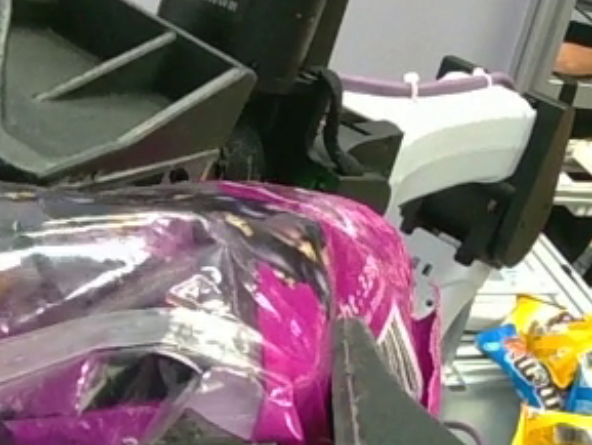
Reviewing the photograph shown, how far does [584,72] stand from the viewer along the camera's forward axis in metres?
1.04

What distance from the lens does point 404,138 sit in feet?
1.45

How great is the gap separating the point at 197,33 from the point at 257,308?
21.3 centimetres

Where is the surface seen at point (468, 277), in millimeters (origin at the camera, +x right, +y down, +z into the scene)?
(118, 37, 599)

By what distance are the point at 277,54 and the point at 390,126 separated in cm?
11.1

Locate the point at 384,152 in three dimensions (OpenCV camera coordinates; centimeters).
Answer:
(4.0, -3.2, 39.8)

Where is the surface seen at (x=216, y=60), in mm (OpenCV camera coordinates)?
(-19, -40, 216)

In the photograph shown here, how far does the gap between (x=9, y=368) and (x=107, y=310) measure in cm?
1.2

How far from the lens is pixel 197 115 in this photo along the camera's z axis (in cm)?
19.9

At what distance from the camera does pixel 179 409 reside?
0.288 feet

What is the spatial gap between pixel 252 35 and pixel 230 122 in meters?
0.09

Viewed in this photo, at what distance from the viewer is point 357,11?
0.81 meters

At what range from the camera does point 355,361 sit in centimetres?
11.6

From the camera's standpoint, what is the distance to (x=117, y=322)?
99 millimetres

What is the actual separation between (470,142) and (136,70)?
32.8cm

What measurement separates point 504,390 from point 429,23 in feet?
1.37

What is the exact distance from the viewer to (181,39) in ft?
0.72

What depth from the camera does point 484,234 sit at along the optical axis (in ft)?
1.93
